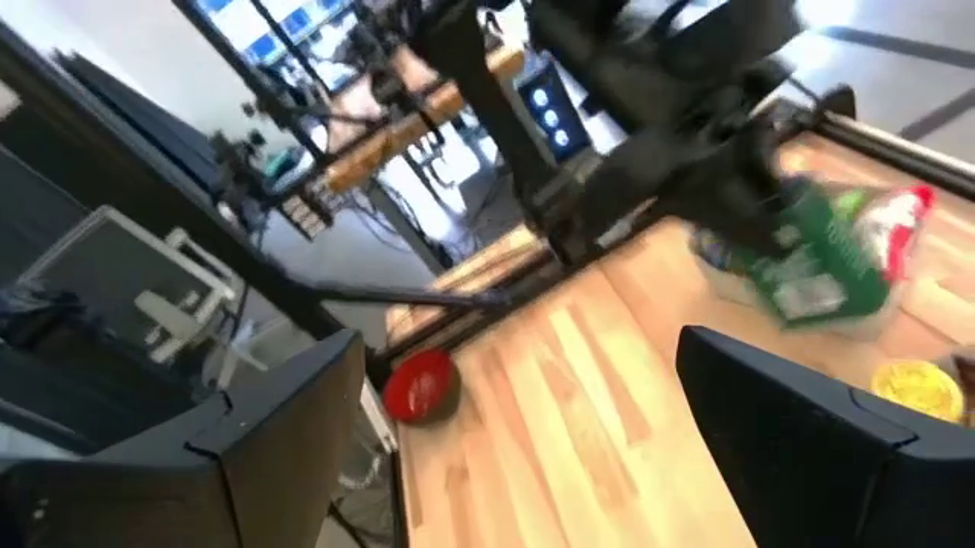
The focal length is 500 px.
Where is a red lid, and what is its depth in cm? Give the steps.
Location: (418, 385)
Opposite edges: (389, 413), (448, 354)
Size in the image = √((448 - 389)² + (413 - 354)²) = 83 px
Real size ≈ 11.2 cm
Depth = focal length × real size / size in the image = 500 × 11.2 / 83 = 67.5 cm
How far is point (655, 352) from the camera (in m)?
0.591
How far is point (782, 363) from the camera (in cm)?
8.5
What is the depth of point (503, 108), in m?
0.593
